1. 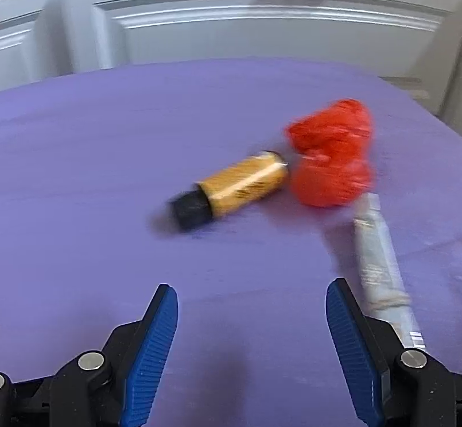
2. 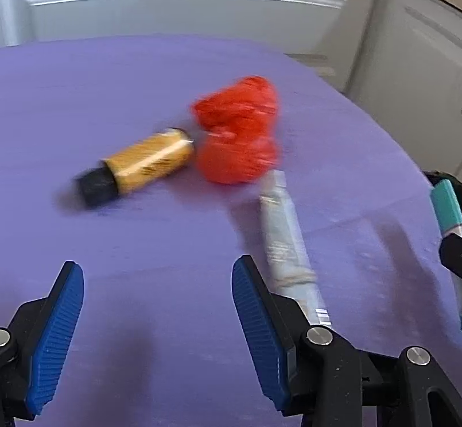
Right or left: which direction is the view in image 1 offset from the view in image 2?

left

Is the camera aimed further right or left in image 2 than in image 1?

right

